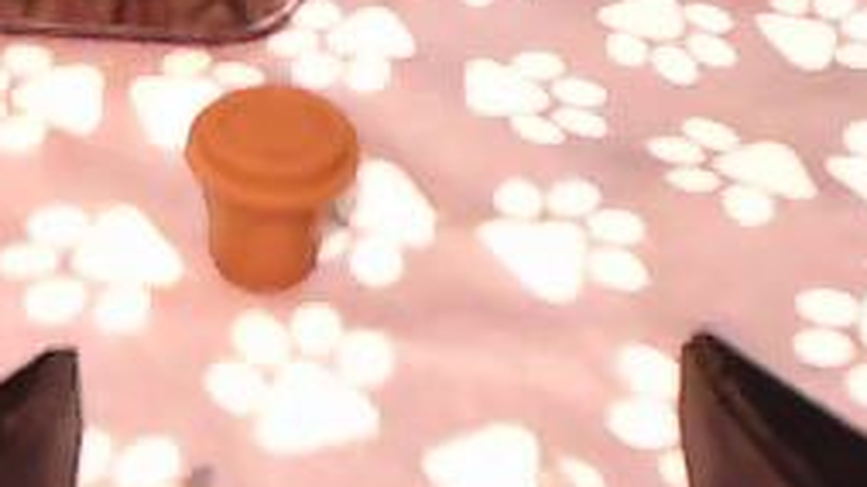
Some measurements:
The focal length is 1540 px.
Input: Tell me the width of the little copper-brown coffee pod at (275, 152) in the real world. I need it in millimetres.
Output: 27mm
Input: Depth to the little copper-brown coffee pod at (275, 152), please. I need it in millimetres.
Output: 270mm
